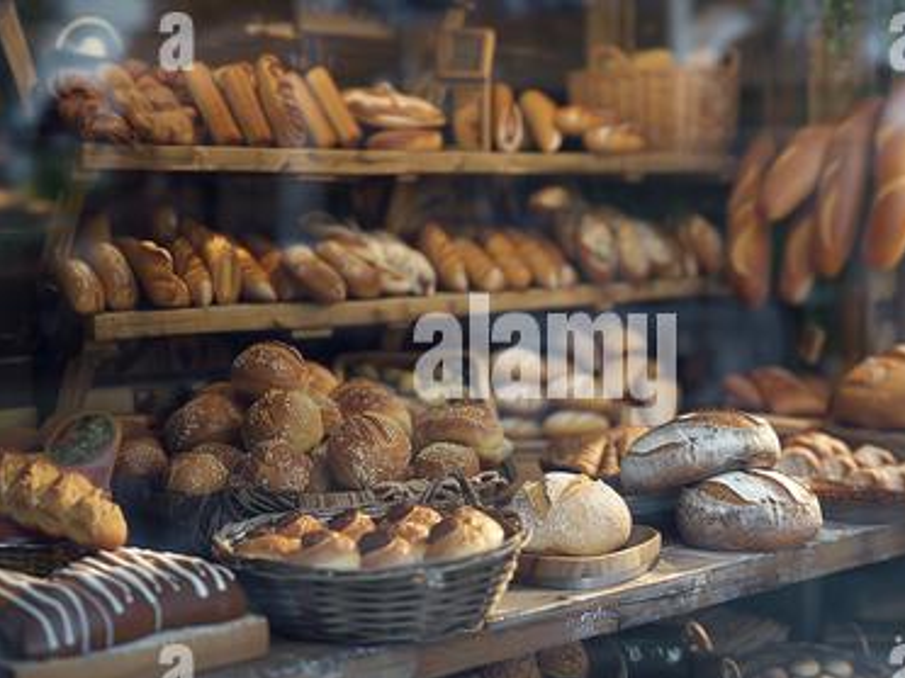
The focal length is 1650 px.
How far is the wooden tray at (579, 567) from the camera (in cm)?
300.6
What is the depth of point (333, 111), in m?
4.01
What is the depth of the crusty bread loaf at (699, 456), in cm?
334.6
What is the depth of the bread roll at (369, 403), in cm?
341.6
